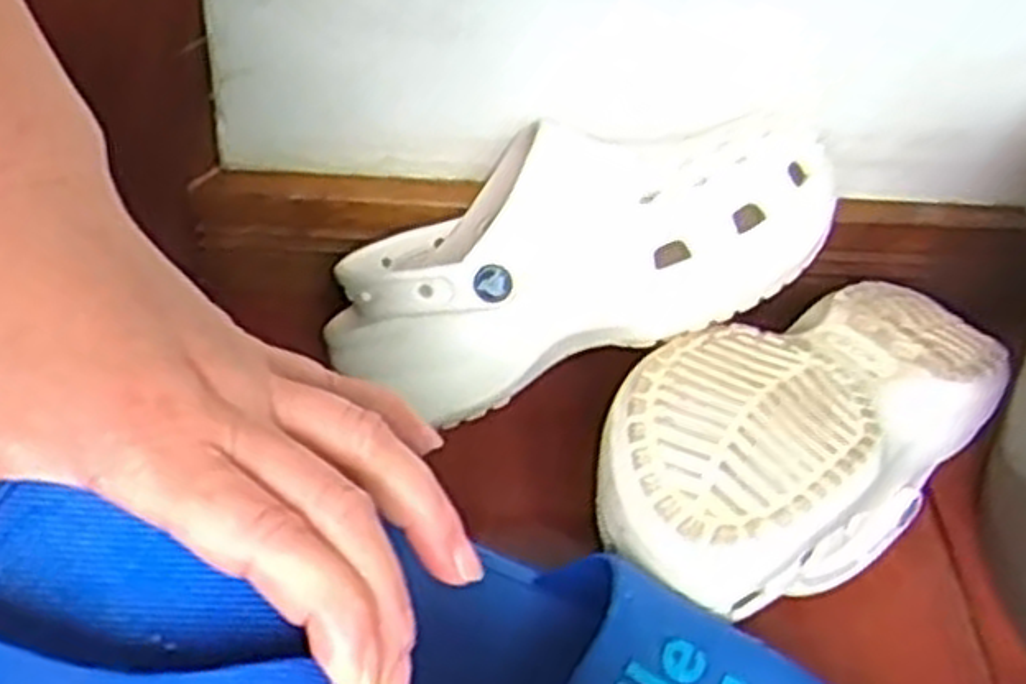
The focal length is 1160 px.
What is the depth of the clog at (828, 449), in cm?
50.1
